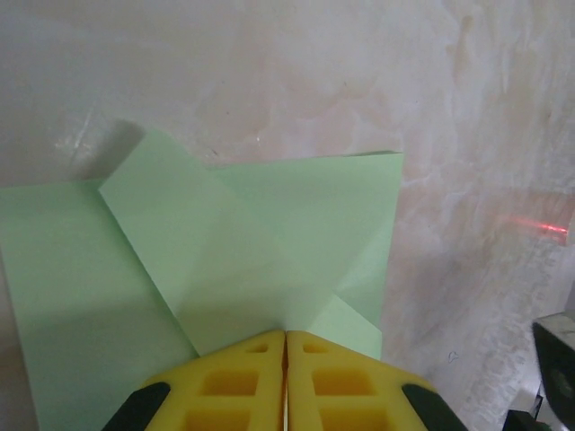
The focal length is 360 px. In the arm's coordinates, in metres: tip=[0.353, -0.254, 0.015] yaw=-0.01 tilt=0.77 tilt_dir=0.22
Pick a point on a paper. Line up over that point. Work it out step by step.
Paper: at (99, 331)
Where the gripper would land: (281, 345)
Offset right in the picture ≈ -0.043 m
Offset up in the picture ≈ 0.024 m
Picture right, in the arm's axes = (cos(yaw), sin(yaw)) = (cos(-0.01), sin(-0.01)) = (1.000, -0.010)
Picture up, in the arm's axes = (-sin(yaw), cos(yaw)) = (0.010, 1.000)
Move = offset right × picture right + offset up × picture up = -0.043 × (1.000, -0.010) + 0.024 × (0.010, 1.000) = (-0.043, 0.024) m
Goal = tip + move = (0.353, -0.254) + (-0.043, 0.024) = (0.310, -0.230) m
Length of the move = √((-0.043)² + 0.024²) = 0.049 m
Lined up before moving (within 0.02 m)? 0.049 ≥ 0.02, so no
